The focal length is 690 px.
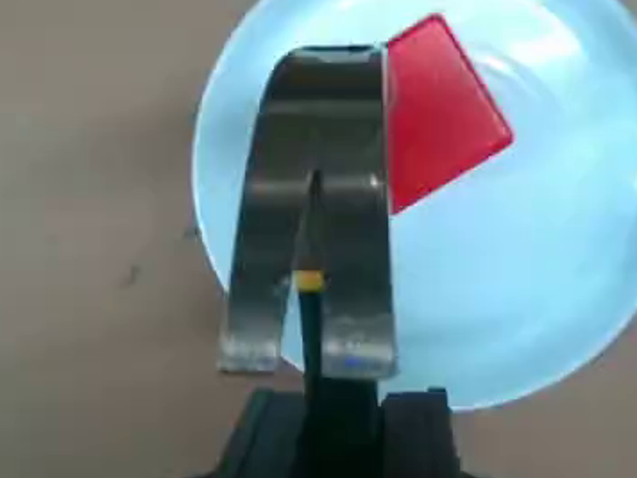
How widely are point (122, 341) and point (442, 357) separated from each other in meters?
0.139

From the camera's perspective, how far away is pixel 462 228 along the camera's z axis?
276 mm

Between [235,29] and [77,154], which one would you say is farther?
[77,154]

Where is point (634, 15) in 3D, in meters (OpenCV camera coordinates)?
(0.121, -0.086, 0.250)

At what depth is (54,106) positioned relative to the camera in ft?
0.967

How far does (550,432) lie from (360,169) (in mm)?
222

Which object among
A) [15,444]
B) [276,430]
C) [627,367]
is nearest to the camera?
[276,430]

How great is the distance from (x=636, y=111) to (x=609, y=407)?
125 mm

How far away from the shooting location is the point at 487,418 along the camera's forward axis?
295mm

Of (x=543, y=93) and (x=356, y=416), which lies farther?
(x=543, y=93)

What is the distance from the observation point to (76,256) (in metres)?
0.308

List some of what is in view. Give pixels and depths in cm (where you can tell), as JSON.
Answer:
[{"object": "round pale-blue plate", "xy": [577, 255], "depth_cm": 26.9}, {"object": "slender olive-handled hammer", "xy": [312, 226]}, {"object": "small red wooden cube", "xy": [441, 115], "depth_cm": 22.1}]

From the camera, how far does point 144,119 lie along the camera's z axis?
0.290 meters

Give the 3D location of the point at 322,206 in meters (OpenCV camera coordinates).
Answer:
(0.001, -0.005, 0.112)

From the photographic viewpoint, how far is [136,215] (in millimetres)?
300

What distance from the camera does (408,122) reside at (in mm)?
222

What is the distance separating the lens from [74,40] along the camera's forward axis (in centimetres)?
28.7

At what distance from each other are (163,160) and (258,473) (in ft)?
0.662
